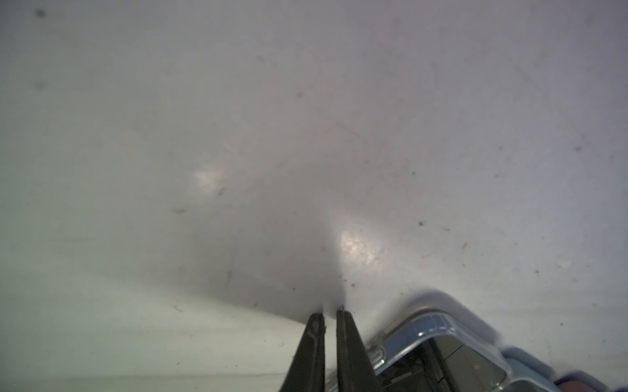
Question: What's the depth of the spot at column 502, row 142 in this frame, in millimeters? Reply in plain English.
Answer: I'd say 68 mm.

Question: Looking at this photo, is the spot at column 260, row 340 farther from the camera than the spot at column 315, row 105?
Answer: yes

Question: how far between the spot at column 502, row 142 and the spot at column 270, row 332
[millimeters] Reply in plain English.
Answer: ~111 mm

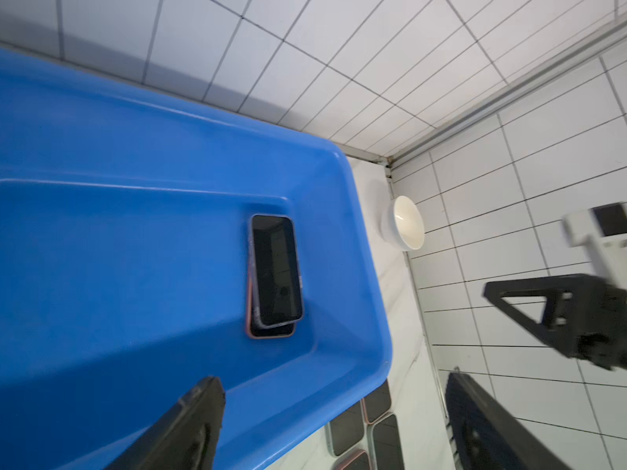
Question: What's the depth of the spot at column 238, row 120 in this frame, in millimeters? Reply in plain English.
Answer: I'd say 280 mm.

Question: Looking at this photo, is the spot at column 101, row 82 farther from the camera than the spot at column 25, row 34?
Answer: no

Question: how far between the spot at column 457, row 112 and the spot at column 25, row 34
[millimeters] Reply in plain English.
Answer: ~705 mm

